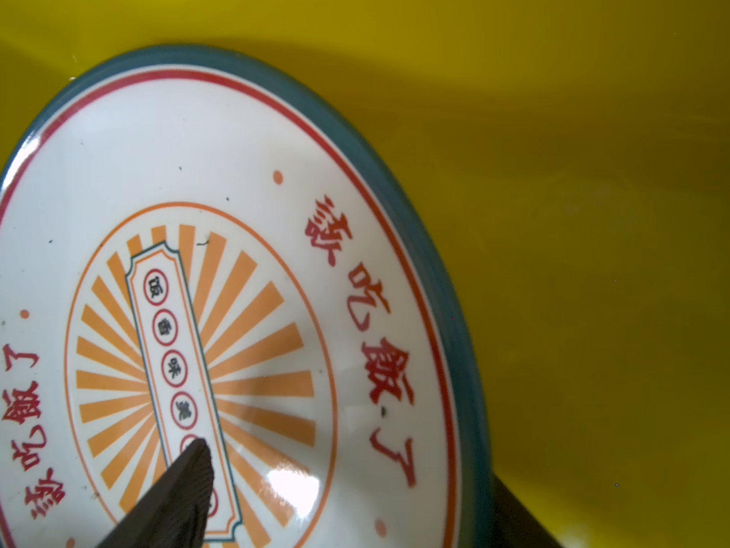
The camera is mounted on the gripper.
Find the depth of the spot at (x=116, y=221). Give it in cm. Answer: 11.2 cm
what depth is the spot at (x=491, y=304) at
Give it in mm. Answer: 101 mm
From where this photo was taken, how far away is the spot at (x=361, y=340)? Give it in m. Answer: 0.086 m
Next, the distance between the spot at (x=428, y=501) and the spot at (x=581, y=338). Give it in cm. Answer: 5.7 cm
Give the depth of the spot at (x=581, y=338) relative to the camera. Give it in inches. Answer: 3.8 in
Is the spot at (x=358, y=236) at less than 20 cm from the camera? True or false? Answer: true
